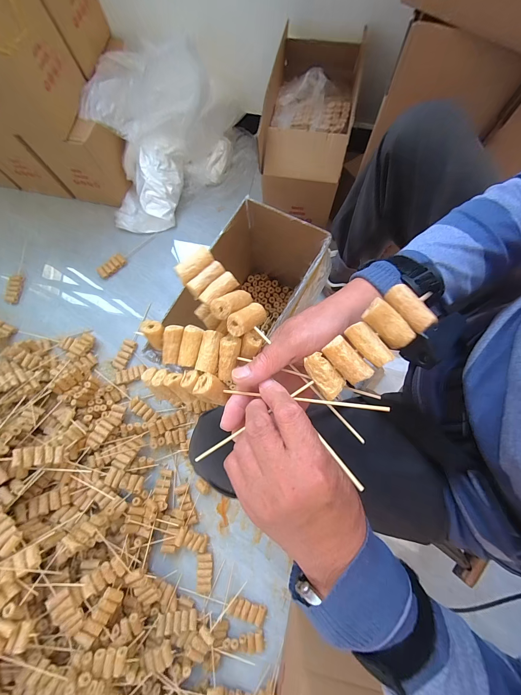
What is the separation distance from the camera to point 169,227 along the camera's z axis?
35.82 inches

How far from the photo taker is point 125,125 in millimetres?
762

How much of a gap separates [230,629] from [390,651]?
69.7 centimetres

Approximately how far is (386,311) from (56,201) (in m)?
1.19

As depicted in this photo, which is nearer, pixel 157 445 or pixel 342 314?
pixel 342 314

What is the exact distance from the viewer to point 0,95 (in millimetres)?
608

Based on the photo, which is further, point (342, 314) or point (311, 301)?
point (311, 301)

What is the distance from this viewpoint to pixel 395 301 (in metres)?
0.21

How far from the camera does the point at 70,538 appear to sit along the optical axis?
569mm

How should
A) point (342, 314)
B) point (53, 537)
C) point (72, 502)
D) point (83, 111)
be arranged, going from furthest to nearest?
point (83, 111), point (72, 502), point (53, 537), point (342, 314)

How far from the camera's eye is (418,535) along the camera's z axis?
0.36m

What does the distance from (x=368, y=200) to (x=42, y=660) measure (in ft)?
3.39

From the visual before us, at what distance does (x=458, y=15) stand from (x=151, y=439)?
974 mm

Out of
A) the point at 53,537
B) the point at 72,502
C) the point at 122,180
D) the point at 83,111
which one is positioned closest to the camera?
the point at 53,537

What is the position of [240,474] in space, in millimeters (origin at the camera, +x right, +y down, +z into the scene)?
(-15, 94, 203)

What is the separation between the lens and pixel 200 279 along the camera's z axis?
24.7 cm

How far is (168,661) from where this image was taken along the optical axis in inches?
23.16

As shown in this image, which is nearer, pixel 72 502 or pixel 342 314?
pixel 342 314

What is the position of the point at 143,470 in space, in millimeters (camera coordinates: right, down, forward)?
(-310, 326, 727)

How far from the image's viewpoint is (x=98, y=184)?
0.84 meters

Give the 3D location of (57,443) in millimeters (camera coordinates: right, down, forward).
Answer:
(-491, 232, 666)

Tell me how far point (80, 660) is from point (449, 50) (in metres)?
1.22

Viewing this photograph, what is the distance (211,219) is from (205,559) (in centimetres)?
100.0
